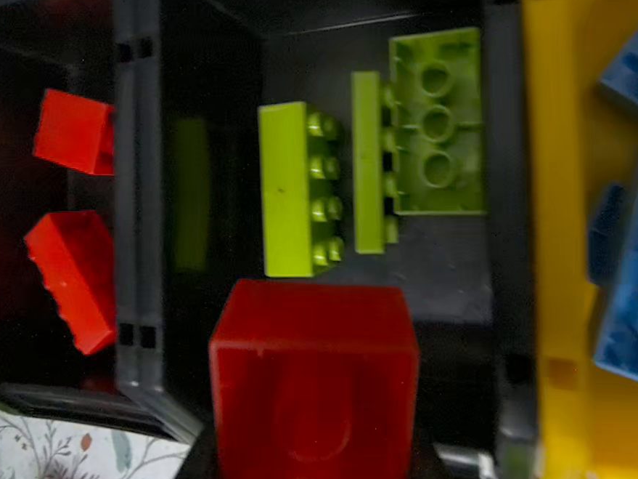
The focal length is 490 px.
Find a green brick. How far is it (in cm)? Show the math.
Location: (299, 135)
Edges: (261, 190), (334, 188)
Size in the image = sqrt((334 - 261)**2 + (190 - 188)**2) = 73 px
Physical size ~ 3.0 cm
Depth = focal length * physical size / size in the image = 490 * 3.0 / 73 = 20.1 cm
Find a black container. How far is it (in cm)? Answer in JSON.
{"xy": [14, 38], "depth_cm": 21.8}
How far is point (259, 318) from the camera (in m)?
0.07
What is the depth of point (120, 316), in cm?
16.4
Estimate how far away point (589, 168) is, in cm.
18.5
